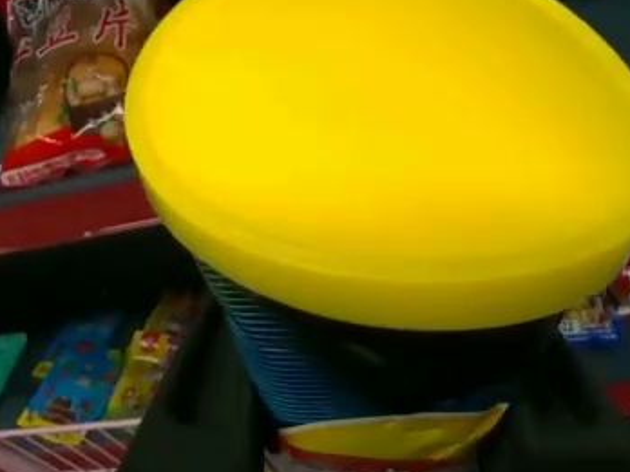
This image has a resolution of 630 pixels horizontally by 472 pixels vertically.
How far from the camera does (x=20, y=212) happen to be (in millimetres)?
519

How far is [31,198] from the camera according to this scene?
51.8 cm

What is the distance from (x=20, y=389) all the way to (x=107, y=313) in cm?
19.0

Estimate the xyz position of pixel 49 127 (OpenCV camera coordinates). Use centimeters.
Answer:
(-23.2, -9.5, 52.5)

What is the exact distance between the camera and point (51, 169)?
53.0cm

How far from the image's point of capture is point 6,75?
72.6 cm

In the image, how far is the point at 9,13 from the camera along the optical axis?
0.584 metres

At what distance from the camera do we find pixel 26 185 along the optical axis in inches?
21.18

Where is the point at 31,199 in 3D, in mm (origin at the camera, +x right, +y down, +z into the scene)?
(-245, -31, 516)

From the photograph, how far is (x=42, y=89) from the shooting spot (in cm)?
53.8

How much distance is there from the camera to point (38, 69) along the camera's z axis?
1.794 feet

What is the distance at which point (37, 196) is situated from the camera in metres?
0.518

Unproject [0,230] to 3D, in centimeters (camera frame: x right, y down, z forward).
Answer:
(-27.9, -0.4, 52.8)
